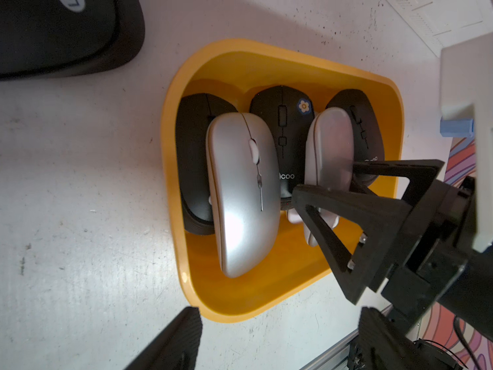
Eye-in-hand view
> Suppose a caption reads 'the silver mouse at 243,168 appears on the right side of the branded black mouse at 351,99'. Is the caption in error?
yes
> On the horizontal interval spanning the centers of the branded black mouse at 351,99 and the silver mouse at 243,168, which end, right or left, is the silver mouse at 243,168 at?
left
